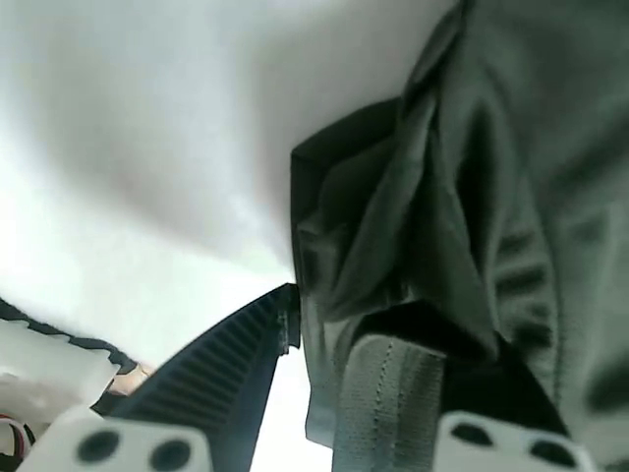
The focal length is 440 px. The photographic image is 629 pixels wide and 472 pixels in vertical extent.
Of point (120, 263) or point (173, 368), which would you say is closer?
point (173, 368)

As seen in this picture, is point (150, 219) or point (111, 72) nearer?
point (111, 72)

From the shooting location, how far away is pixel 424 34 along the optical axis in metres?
0.069

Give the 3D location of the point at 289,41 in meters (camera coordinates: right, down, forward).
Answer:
(-0.006, -0.033, 0.074)

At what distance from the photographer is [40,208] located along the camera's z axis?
11.4 centimetres

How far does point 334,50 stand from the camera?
7.3 centimetres

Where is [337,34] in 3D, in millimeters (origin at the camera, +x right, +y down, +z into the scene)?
(2, -33, 72)

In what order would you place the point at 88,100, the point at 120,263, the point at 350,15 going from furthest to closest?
the point at 120,263 → the point at 88,100 → the point at 350,15

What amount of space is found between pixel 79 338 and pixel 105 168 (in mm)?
74

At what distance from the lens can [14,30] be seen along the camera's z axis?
0.282 ft

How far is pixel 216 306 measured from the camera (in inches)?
4.75

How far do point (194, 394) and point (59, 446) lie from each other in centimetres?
2.4

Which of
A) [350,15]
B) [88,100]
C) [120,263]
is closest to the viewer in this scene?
[350,15]

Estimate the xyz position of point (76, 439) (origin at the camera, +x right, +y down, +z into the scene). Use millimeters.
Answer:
(-40, 32, 71)

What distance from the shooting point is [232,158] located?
91mm

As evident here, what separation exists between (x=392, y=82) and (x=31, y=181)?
9.1 cm

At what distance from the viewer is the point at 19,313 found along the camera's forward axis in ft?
0.476

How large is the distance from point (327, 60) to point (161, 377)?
0.229 ft

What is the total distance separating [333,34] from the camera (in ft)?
0.236

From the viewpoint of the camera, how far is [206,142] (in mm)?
90

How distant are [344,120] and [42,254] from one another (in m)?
0.098

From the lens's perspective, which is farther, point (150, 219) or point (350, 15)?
point (150, 219)

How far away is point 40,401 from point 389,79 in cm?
14.7
